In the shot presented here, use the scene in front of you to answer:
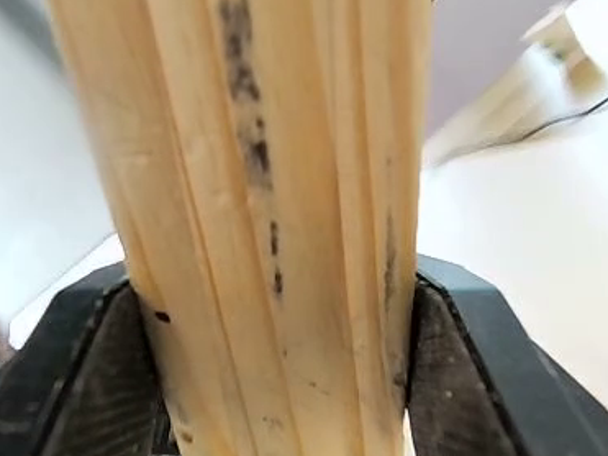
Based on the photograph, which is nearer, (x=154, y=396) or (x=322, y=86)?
(x=322, y=86)

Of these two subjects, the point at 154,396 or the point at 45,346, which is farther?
the point at 154,396

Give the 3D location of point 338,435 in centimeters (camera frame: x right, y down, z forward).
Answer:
(0.6, 3.4, 8.1)

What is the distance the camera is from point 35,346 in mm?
61

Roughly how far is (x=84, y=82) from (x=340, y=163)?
0.111 feet

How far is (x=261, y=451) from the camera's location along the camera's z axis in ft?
0.271

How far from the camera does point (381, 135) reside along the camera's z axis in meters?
0.065

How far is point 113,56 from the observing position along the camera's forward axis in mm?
60

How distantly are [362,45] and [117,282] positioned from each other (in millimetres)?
48

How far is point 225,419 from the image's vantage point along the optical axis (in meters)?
0.080

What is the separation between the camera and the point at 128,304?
0.239 ft

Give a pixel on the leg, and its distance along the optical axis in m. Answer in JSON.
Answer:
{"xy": [263, 214], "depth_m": 0.065}

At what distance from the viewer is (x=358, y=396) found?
79mm

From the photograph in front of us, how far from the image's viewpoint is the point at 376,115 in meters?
0.064

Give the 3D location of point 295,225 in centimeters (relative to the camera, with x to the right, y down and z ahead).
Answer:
(-0.1, 0.0, 6.6)

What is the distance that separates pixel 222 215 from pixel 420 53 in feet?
0.107
